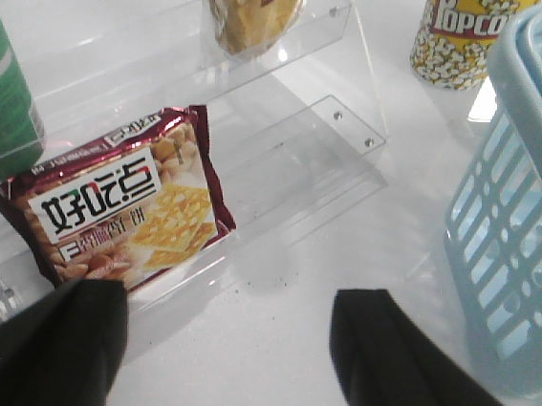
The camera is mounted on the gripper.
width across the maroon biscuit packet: 0.133m
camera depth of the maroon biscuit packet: 0.312m
